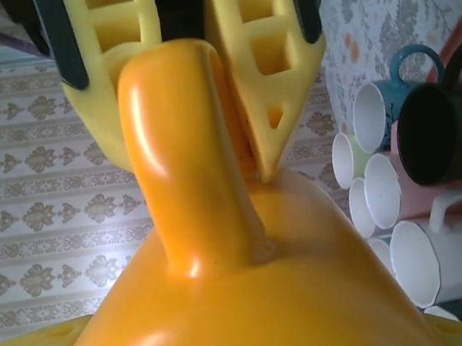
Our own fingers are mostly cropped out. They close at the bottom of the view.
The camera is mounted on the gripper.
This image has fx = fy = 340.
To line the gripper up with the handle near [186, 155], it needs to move 1.1 cm left.
